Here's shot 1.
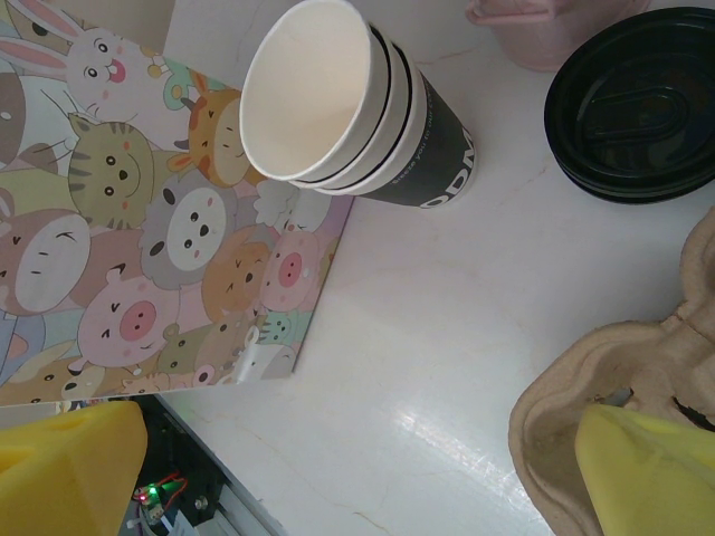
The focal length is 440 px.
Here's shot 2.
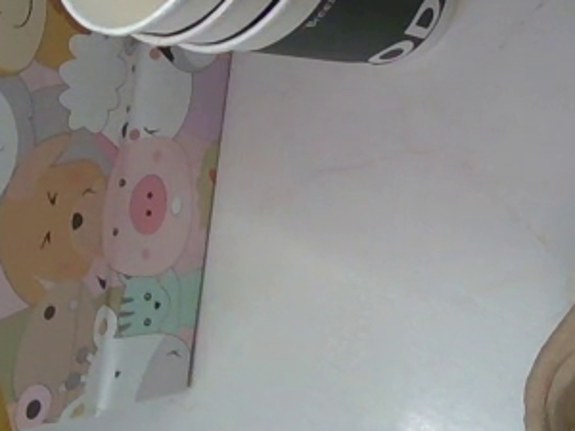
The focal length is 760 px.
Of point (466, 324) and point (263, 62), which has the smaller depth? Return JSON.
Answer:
{"value": "point (466, 324)"}
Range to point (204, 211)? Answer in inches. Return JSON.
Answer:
{"value_in": 15.7}
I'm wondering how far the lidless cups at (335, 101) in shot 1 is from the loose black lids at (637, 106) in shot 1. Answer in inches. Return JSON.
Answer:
{"value_in": 6.3}
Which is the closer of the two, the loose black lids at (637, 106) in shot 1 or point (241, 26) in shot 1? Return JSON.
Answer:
{"value": "loose black lids at (637, 106) in shot 1"}
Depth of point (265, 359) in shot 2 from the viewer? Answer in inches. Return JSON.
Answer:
{"value_in": 14.9}
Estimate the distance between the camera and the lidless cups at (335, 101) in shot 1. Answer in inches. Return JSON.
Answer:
{"value_in": 10.0}
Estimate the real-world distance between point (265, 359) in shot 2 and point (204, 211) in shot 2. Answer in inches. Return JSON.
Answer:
{"value_in": 3.2}
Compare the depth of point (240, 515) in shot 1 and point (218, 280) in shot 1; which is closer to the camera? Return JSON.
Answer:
{"value": "point (218, 280) in shot 1"}
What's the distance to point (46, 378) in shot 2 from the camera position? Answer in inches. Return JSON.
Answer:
{"value_in": 13.4}
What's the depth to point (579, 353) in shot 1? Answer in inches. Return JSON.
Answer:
{"value_in": 7.9}
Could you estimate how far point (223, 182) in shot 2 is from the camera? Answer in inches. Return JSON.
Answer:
{"value_in": 15.7}
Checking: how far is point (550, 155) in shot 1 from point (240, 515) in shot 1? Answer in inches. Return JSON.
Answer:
{"value_in": 16.4}
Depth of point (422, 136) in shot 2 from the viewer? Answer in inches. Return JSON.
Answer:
{"value_in": 12.5}
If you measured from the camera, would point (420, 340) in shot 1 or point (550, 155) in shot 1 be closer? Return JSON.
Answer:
{"value": "point (550, 155) in shot 1"}
